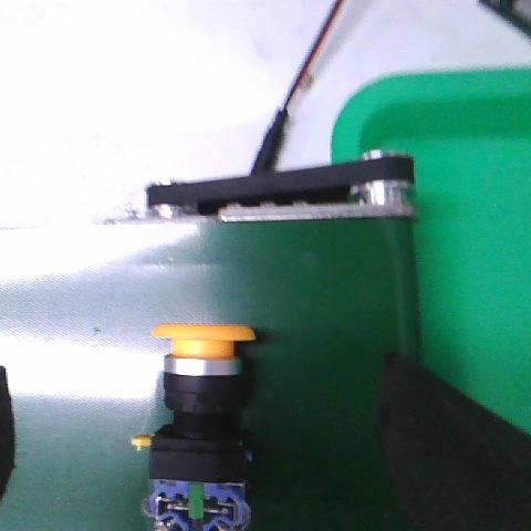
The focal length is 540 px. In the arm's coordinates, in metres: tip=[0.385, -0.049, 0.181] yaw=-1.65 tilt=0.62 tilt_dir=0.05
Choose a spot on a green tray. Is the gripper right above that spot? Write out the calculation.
Green tray: pixel (474, 127)
Where the gripper would land: (224, 398)
Error right in the picture ≈ 0.127 m
Error up in the picture ≈ 0.130 m
Picture right, in the arm's axes = (cos(yaw), sin(yaw)) = (cos(-1.65), sin(-1.65)) = (-0.079, -0.997)
Picture up, in the arm's axes = (-sin(yaw), cos(yaw)) = (0.997, -0.079)
Move = error right × picture right + error up × picture up = 0.127 × (-0.079, -0.997) + 0.130 × (0.997, -0.079) = (0.120, -0.137) m
Target = tip + move = (0.385, -0.049) + (0.120, -0.137) = (0.505, -0.186) m
Length of the move = √(0.120² + (-0.137)²) = 0.182 m
Lined up (within 0.02 m)? 0.182 ≥ 0.02, so no
